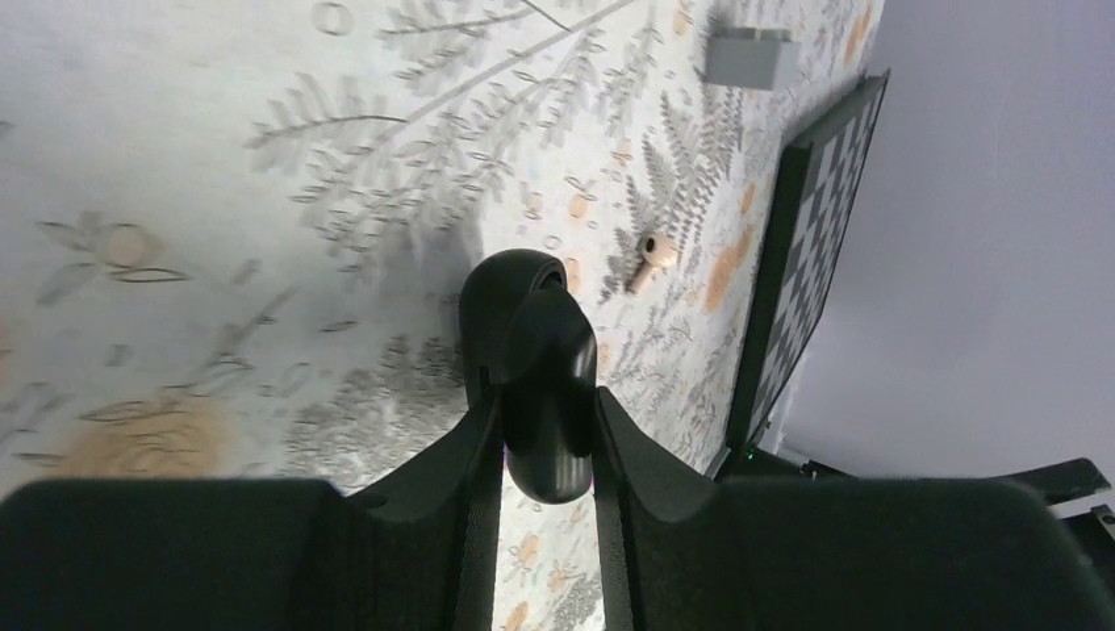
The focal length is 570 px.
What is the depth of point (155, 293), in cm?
9.6
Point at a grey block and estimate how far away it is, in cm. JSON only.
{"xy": [752, 53], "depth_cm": 23.8}
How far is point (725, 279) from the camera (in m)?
0.385
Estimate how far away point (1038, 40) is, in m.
0.538
